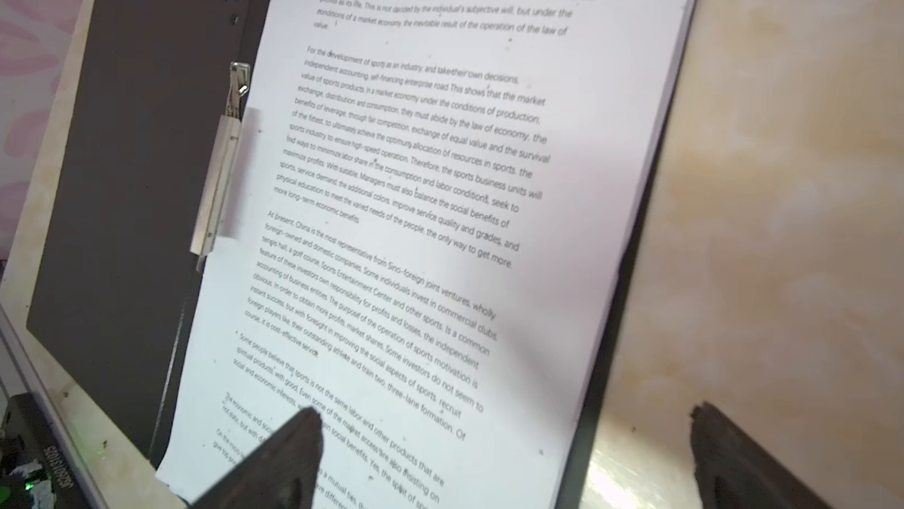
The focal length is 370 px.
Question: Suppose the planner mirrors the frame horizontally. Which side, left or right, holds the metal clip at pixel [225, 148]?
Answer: Right.

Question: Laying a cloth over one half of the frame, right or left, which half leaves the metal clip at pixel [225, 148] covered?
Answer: Left.

